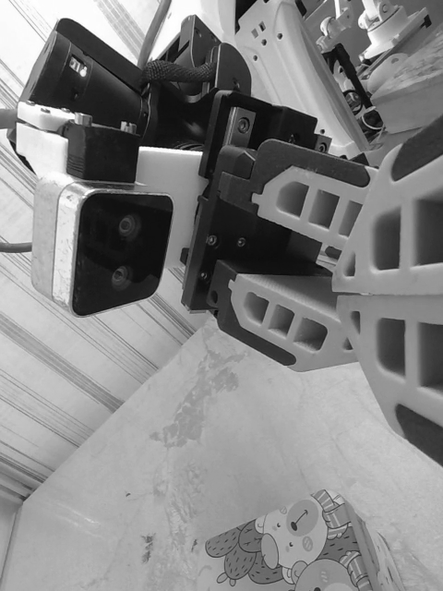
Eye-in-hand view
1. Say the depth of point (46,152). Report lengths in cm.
10.8 centimeters, roughly.
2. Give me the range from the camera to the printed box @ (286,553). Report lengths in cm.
Somewhere near 23.7 centimeters.
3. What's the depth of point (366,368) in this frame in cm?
Its depth is about 7.3 centimeters.
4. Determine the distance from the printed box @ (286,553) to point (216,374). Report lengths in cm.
My estimate is 33.6 centimeters.
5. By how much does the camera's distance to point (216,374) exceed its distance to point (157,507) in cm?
It's 11.7 centimeters deeper.
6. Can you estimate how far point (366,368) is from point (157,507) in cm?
My estimate is 46.2 centimeters.
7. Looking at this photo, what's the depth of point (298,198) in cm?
It's about 12.0 centimeters away.
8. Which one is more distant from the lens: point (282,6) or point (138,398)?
I'd go with point (138,398).
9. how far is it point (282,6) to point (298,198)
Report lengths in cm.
That's roughly 38.3 centimeters.
